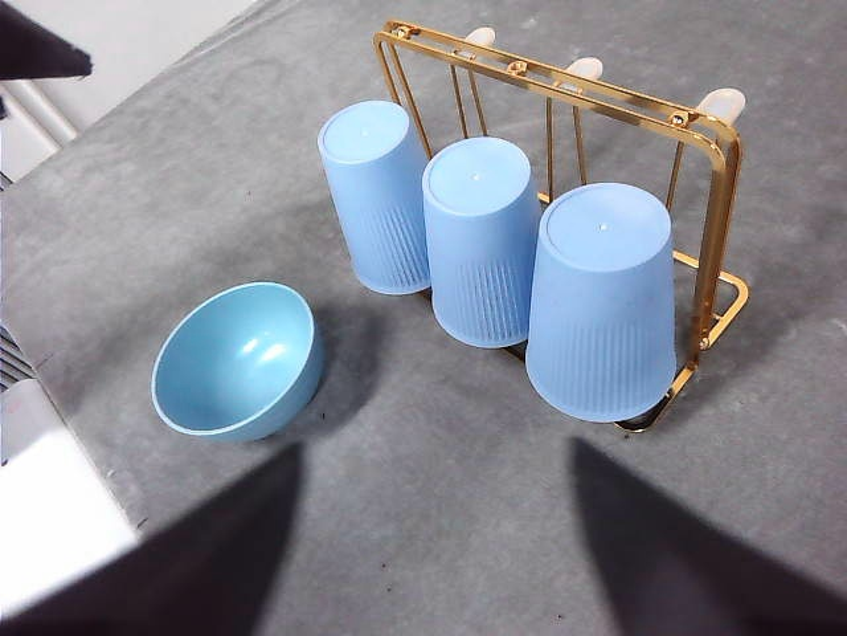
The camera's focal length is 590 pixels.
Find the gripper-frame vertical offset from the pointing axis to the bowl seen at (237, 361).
Go 12.3 centimetres down.
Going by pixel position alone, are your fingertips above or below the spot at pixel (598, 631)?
In the camera image, the fingertips are above the spot at pixel (598, 631).
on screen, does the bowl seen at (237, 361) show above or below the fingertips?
The bowl seen at (237, 361) appears above the fingertips in the 2D image.
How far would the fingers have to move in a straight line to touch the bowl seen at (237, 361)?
The bowl seen at (237, 361) is 36.2 centimetres away.
